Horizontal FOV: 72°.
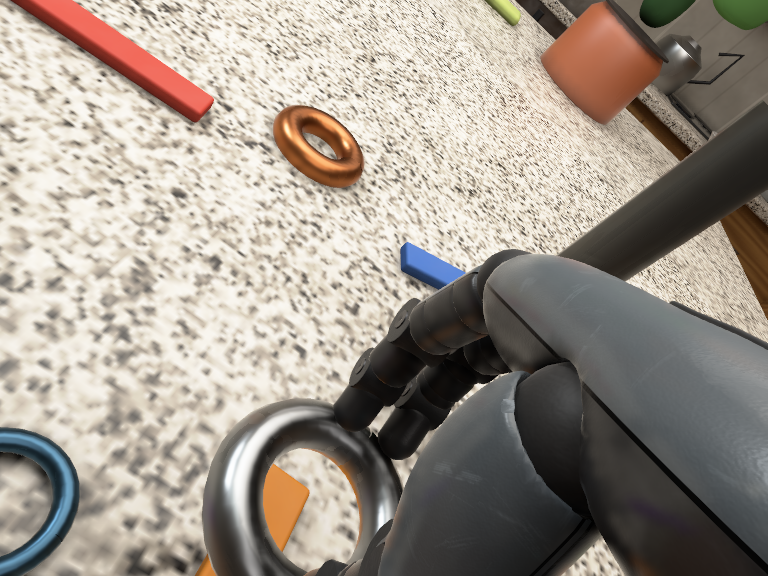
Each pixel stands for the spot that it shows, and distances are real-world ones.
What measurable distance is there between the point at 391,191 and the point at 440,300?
38.0 cm

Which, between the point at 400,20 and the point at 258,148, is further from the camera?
the point at 400,20

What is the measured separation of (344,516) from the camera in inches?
11.55

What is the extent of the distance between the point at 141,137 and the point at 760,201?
283.1 cm

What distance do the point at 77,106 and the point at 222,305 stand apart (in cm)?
16.5

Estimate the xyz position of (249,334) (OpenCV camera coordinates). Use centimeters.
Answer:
(-8.2, 2.8, 32.4)

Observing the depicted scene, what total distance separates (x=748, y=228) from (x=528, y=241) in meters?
2.51

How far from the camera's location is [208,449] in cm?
26.9

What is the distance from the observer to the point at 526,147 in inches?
33.41

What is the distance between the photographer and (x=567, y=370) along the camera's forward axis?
0.09 meters

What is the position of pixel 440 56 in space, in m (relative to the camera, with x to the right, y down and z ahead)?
(0.091, -0.371, 0.849)

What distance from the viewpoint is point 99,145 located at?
337 millimetres

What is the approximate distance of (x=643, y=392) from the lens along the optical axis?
0.227 feet

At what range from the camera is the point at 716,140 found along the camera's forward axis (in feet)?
0.74

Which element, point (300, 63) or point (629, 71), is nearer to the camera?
point (300, 63)

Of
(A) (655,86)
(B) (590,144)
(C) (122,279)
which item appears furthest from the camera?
(A) (655,86)

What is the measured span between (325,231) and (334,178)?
0.06m

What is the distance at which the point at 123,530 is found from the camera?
22.8 cm

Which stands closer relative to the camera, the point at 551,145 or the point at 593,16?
the point at 551,145

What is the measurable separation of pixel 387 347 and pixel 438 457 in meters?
0.09

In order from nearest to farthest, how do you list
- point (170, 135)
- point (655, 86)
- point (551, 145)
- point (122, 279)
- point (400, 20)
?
point (122, 279) → point (170, 135) → point (400, 20) → point (551, 145) → point (655, 86)

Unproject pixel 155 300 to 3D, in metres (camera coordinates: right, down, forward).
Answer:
(-0.129, 0.007, 0.299)

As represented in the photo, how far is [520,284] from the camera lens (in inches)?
4.43
